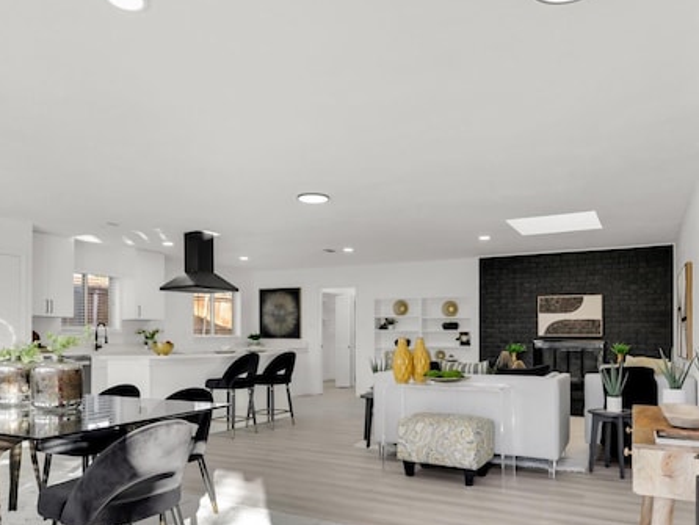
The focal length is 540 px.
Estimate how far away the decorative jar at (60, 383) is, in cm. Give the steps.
Edge pixels: (29, 383), (84, 383)
Actual span ≈ 25.5 cm
Apparent span = 84 - 29 = 55 px
Distance = focal length * actual span / apparent span = 540 * 25.5 / 55 = 250.4 cm
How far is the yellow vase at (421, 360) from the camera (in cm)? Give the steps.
Edge pixels: (420, 337), (422, 383)
Actual span ≈ 38.9 cm
Apparent span = sqrt((422 - 420)^2 + (383 - 337)^2) = 46 px
Distance = focal length * actual span / apparent span = 540 * 38.9 / 46 = 456.7 cm
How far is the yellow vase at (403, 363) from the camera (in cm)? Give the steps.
Edge pixels: (402, 337), (402, 384)
Actual span ≈ 39.9 cm
Apparent span = 384 - 337 = 47 px
Distance = focal length * actual span / apparent span = 540 * 39.9 / 47 = 458.4 cm
